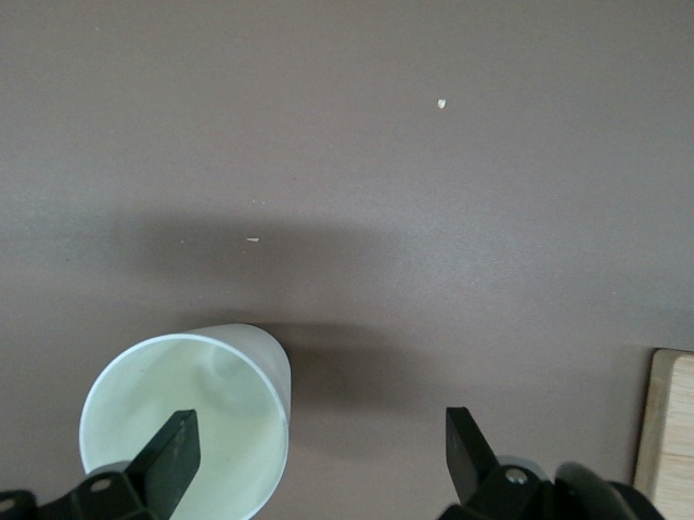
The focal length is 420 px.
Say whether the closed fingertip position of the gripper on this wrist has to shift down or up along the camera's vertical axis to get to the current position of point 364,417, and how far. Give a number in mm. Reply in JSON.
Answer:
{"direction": "down", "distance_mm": 27}

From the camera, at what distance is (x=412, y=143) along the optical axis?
0.229 metres

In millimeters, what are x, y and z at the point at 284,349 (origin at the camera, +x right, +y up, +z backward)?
(-36, -48, -232)

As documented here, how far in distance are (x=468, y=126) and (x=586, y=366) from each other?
0.486 ft

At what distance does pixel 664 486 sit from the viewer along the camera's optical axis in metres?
0.220

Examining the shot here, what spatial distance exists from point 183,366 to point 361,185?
136 mm

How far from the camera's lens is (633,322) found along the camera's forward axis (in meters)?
0.230

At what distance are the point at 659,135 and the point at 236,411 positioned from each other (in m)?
0.278

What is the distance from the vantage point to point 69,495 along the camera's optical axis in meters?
0.101

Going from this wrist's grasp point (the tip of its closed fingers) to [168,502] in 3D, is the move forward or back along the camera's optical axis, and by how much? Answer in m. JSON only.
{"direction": "back", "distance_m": 0.041}

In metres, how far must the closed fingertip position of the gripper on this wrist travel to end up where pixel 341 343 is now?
0.070

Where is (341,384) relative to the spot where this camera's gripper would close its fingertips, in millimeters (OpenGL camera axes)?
(6, -8, -68)

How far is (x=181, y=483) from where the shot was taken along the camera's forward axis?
0.438 feet

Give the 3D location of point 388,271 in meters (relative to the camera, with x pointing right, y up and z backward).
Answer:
(0.021, -0.005, -0.230)

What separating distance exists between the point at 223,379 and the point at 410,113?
0.179m

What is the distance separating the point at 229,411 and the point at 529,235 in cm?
19.2

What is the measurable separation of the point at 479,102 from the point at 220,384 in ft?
0.691

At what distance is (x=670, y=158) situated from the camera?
228 mm

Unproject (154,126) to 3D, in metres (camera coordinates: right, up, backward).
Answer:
(-0.107, 0.074, -0.229)

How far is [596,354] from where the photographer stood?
231mm

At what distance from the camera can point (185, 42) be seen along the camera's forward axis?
228 millimetres

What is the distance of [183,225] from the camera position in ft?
0.755
